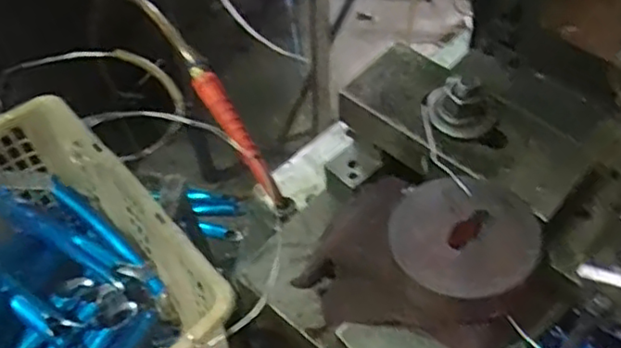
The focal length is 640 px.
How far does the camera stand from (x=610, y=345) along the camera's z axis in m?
0.468

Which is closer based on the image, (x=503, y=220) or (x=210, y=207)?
(x=503, y=220)

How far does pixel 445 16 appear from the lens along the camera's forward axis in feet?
6.058

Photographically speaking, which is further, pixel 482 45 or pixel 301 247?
pixel 482 45

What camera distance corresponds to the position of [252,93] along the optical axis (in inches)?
70.90

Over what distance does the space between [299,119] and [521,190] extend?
1147 mm

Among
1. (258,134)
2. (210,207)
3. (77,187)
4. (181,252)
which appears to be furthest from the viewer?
(258,134)

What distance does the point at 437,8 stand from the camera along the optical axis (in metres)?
1.836

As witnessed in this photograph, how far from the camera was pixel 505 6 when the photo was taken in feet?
2.458

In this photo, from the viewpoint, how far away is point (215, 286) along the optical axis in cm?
52.9

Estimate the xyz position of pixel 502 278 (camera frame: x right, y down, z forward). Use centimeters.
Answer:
(12.5, 6.8, 41.3)

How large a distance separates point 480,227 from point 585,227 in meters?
0.115

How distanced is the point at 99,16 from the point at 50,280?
0.406m

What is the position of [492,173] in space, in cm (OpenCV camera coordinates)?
(14.2, 0.0, 49.7)

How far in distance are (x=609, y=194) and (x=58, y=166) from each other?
58.1cm

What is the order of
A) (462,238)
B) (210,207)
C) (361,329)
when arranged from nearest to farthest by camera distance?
(462,238) → (361,329) → (210,207)

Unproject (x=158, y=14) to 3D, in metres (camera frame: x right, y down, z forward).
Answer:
(-0.172, -0.182, 0.724)

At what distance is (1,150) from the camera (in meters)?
0.687

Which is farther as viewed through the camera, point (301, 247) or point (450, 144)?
point (301, 247)

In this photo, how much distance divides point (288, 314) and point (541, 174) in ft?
0.794

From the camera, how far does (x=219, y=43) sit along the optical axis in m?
1.835

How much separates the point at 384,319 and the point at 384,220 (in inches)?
2.98

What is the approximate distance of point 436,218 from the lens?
1.480 feet
